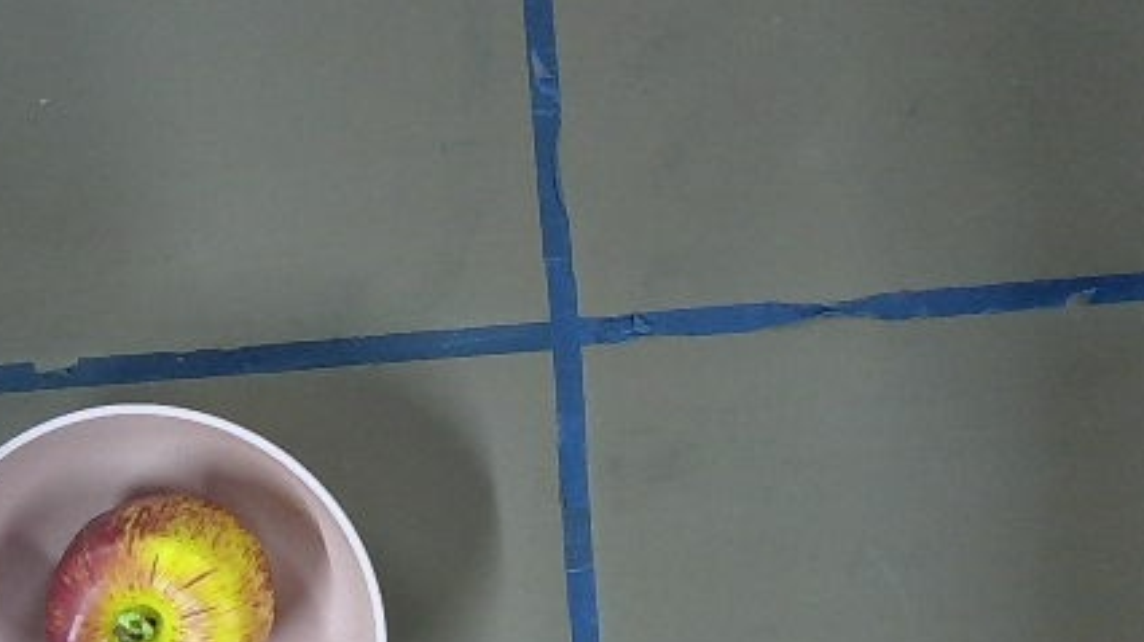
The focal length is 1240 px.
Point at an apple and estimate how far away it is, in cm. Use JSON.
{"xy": [159, 605], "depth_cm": 38.3}
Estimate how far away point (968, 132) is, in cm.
42.3
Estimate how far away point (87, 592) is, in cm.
38.2
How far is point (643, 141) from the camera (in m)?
0.428
